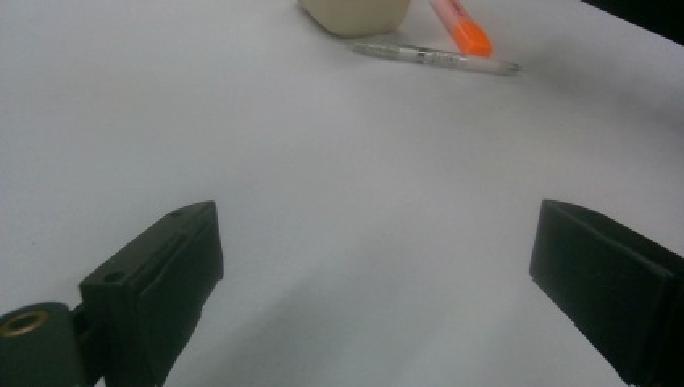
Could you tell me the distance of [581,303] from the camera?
0.250 feet

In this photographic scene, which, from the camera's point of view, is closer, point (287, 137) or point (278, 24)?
point (287, 137)

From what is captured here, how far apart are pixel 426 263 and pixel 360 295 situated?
0.122 ft

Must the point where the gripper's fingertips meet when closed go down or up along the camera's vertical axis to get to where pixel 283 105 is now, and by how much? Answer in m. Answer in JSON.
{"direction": "up", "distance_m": 0.062}

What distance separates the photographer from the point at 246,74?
0.757 feet

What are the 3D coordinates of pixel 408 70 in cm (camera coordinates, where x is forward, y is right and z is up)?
(27.4, 5.2, 9.7)

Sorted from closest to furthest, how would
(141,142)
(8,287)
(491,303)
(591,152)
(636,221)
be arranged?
(8,287) < (491,303) < (141,142) < (636,221) < (591,152)

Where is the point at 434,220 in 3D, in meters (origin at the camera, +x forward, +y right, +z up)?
(0.181, 0.048, -0.014)

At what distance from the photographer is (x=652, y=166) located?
25.2 cm

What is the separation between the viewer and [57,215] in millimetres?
145

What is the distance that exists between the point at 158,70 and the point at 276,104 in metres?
0.077

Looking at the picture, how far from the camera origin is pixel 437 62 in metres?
0.282

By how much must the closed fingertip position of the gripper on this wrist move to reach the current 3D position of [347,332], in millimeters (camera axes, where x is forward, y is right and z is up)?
(23, -8, -47)

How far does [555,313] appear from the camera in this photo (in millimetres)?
159

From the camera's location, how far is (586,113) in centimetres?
28.3

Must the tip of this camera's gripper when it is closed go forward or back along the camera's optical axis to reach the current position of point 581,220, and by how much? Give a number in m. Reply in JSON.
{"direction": "back", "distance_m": 0.036}

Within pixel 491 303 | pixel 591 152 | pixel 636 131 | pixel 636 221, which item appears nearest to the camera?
pixel 491 303

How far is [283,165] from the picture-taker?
7.33 inches

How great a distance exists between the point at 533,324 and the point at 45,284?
19.6 cm

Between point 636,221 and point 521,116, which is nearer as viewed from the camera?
point 636,221

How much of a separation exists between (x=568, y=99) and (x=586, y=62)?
0.097m

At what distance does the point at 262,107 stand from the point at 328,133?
0.044 metres

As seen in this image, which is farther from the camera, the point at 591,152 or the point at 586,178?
the point at 591,152

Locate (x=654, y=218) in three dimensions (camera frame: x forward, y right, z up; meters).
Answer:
(0.215, 0.192, -0.015)

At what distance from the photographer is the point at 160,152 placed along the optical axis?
17.6 centimetres

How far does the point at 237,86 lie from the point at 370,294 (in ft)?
0.504

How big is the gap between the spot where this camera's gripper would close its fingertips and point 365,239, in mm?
54
